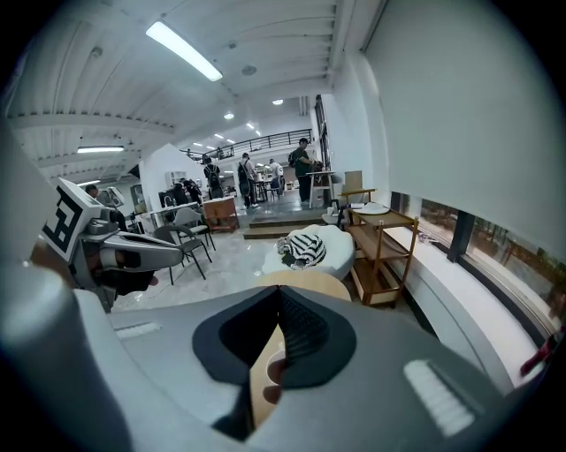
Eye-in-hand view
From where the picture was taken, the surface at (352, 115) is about 55.0 in away.
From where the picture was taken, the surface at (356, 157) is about 62.9 in away.
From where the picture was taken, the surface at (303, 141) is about 109.5 in away.
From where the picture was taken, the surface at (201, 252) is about 78.9 in away.
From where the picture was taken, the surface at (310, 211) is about 104.1 in away.
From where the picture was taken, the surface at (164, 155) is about 132.1 in away.
